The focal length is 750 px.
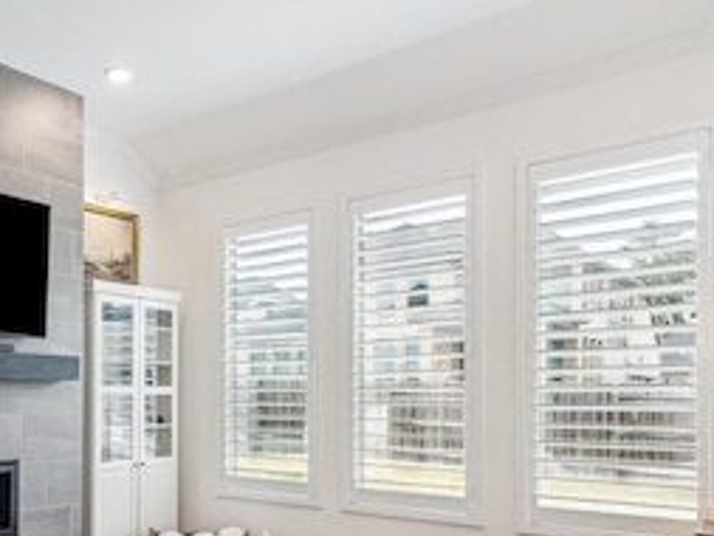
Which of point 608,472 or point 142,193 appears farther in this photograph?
point 142,193

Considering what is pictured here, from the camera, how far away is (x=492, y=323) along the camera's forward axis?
4489mm

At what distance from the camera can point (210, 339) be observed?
17.9 ft

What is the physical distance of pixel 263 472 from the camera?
5.10 m

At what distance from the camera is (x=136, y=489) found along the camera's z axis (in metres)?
4.91

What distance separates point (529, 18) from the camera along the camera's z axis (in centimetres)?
428

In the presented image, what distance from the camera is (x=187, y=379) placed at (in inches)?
217

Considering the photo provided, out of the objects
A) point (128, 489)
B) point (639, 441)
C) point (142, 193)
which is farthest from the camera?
point (142, 193)

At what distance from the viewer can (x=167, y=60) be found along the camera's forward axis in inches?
175

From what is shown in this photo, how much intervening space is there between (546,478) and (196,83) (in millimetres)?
3057

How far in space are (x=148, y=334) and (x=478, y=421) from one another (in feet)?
7.56

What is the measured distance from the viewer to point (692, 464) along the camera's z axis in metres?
3.97

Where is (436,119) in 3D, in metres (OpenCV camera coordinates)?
(0.40, -0.83, 4.86)

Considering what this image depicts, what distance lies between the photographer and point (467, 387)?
4498 millimetres

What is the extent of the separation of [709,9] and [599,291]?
4.33 ft

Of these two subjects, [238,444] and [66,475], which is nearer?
[66,475]

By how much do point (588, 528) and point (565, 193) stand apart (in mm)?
1747

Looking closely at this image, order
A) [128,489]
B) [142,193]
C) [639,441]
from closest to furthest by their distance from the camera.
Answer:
1. [639,441]
2. [128,489]
3. [142,193]

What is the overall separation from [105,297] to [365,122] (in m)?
1.99

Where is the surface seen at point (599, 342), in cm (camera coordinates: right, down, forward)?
(117, 42, 422)

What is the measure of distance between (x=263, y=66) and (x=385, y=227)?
121 centimetres

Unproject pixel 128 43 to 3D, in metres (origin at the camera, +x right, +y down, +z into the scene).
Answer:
(-1.28, -1.23, 4.19)
